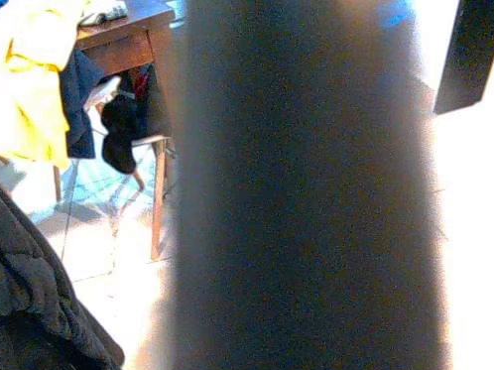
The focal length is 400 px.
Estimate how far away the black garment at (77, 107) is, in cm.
73.5
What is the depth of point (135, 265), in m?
1.182
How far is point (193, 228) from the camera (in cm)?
10.5
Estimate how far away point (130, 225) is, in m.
1.312
